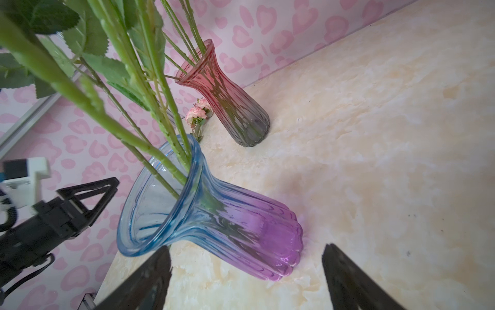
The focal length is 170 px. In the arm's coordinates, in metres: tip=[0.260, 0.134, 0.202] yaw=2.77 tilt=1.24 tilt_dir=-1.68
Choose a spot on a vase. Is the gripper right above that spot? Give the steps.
Vase: at (239, 224)
Going straight down, the gripper lands at: (337, 283)
Error right in the image ≈ -0.048 m
Error up in the image ≈ 0.041 m
Image right, in the arm's axes = (cos(yaw), sin(yaw)) = (cos(2.77), sin(2.77)) = (-0.932, 0.363)
Image up, in the arm's axes = (-sin(yaw), cos(yaw)) = (-0.363, -0.932)
Move = error right × image right + error up × image up = -0.048 × (-0.932, 0.363) + 0.041 × (-0.363, -0.932) = (0.030, -0.056) m
Goal = tip + move = (0.260, 0.134) + (0.030, -0.056) = (0.290, 0.078) m
Length of the move = √(0.030² + (-0.056)²) = 0.064 m
Lined up (within 0.02 m)? 0.064 ≥ 0.02, so no
